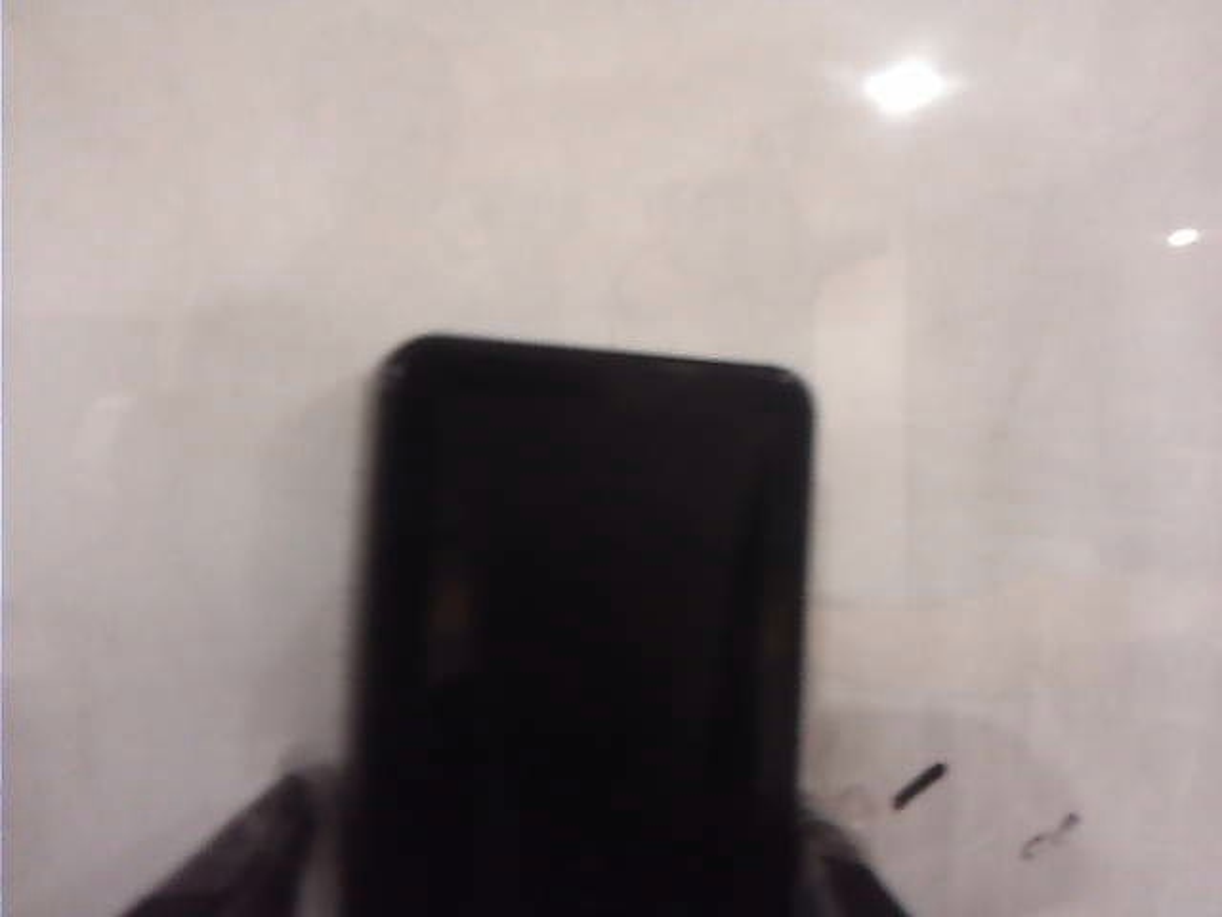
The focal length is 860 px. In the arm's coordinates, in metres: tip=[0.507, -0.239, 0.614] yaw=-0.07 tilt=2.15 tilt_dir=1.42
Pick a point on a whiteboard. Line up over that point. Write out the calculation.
Whiteboard: at (193, 287)
Where the gripper would land: (542, 808)
Offset right in the picture ~ -0.033 m
Offset up in the picture ~ -0.002 m
Picture right, in the arm's axes = (cos(yaw), sin(yaw)) = (cos(-0.07), sin(-0.07)) = (0.998, -0.070)
Picture up, in the arm's axes = (-sin(yaw), cos(yaw)) = (0.070, 0.998)
Move = offset right * picture right + offset up * picture up = -0.033 * (0.998, -0.070) + (-0.002) * (0.070, 0.998) = (-0.033, 0.000) m
Goal = tip + move = (0.507, -0.239) + (-0.033, 0.000) = (0.474, -0.239) m
Length of the move = sqrt((-0.033)**2 + 0.000**2) = 0.033 m
Lined up already (within 0.02 m)? 0.033 >= 0.02, so no
